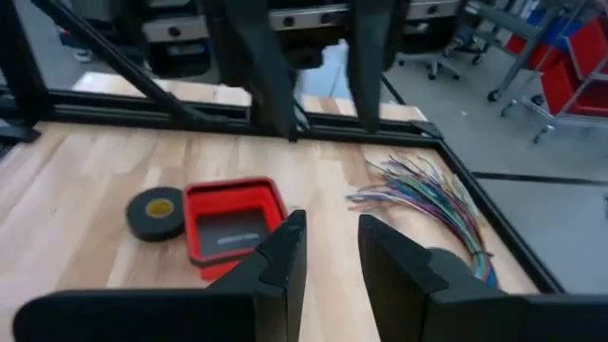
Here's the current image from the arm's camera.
What is the depth value of pixel (x=478, y=32)? In millimetres, please. Digits only. Answer: 3439
What is the depth value of pixel (x=89, y=288)? In millimetres, please. Digits only. Answer: 325
What is the depth value of pixel (x=242, y=164)? In millimetres, please. Digits only. Answer: 500
What is the depth value of pixel (x=276, y=28)? In millimetres, please. Digits only. Answer: 164
What is the depth value of pixel (x=157, y=294)? In millimetres, please. Digits only. Answer: 35
What is the depth value of pixel (x=210, y=28)? In millimetres, please. Digits only. Answer: 147
Where along the depth axis is pixel (x=192, y=196), counting from the camera? In millimetres, please. Digits only. Answer: 375
